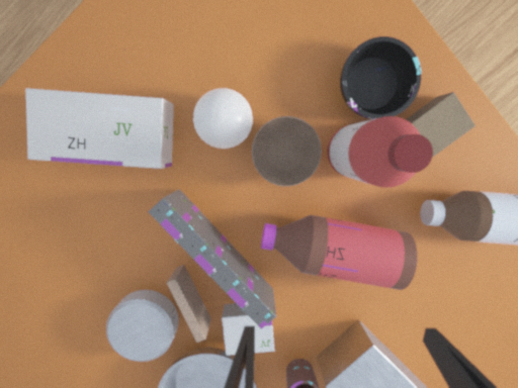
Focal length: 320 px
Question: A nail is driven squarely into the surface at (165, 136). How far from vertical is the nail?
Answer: 88 degrees

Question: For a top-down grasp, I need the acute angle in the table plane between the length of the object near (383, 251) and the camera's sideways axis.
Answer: 11 degrees

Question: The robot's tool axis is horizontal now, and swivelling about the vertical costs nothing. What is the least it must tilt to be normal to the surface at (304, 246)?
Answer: 56 degrees

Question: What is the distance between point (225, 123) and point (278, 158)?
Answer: 9.5 cm

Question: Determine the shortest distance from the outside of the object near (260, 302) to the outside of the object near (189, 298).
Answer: 4.2 cm

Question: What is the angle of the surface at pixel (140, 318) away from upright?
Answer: 90 degrees

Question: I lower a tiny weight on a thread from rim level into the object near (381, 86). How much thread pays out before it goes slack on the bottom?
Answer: 3.0 cm

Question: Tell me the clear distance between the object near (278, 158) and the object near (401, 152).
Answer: 1.3 cm

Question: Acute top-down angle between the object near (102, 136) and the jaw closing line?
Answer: 4 degrees

